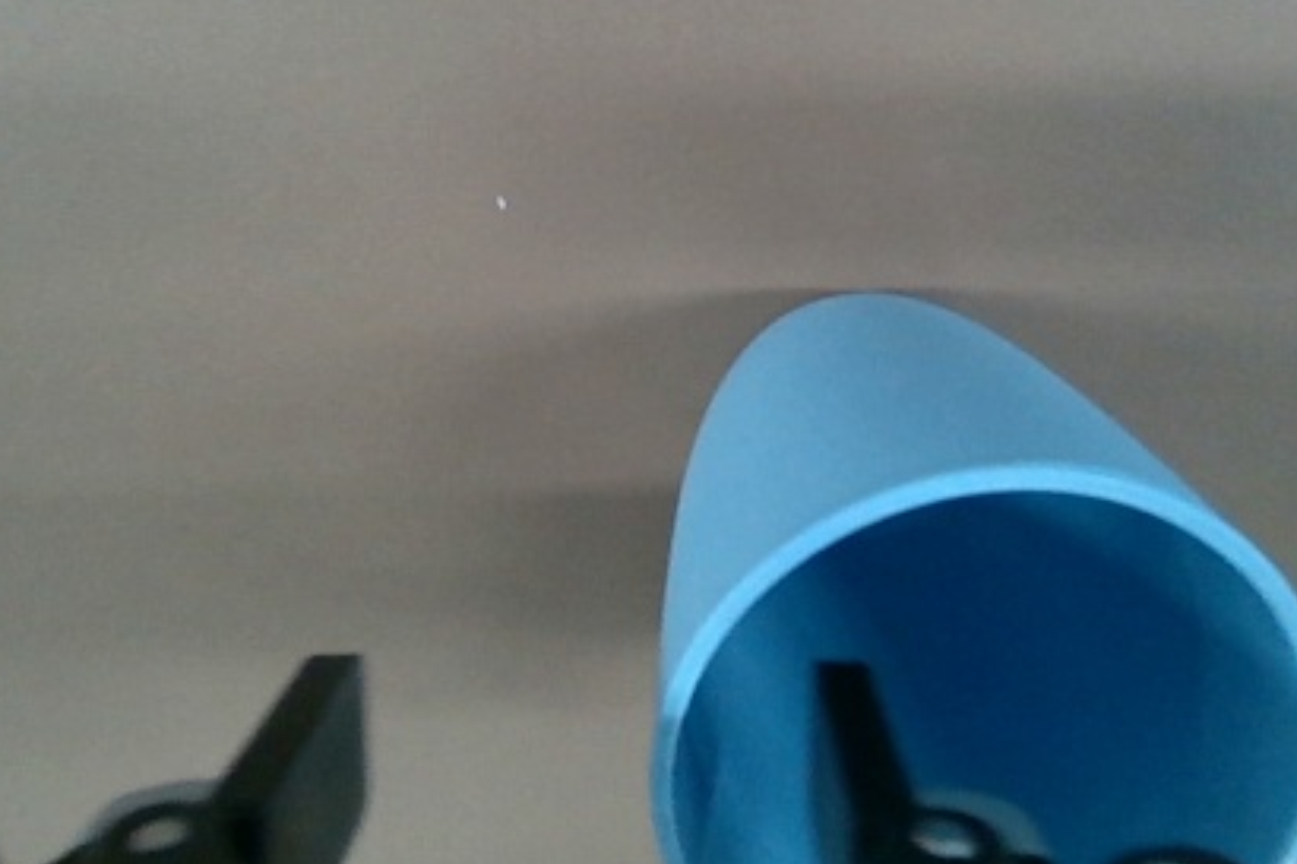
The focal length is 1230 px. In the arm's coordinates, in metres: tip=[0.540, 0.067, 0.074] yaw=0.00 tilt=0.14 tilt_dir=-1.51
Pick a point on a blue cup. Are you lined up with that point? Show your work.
Blue cup: pixel (1099, 669)
Going straight down, the gripper lands at: (613, 480)
Offset right in the picture ≈ 0.076 m
Offset up in the picture ≈ -0.007 m
Picture right, in the arm's axes = (cos(yaw), sin(yaw)) = (cos(0.00), sin(0.00)) = (1.000, 0.000)
Picture up, in the arm's axes = (-sin(yaw), cos(yaw)) = (0.000, 1.000)
Move = offset right × picture right + offset up × picture up = 0.076 × (1.000, 0.000) + (-0.007) × (0.000, 1.000) = (0.076, -0.007) m
Goal = tip + move = (0.540, 0.067) + (0.076, -0.007) = (0.616, 0.060) m
Length of the move = √(0.076² + (-0.007)²) = 0.076 m
Lined up (within 0.02 m)? 0.076 ≥ 0.02, so no
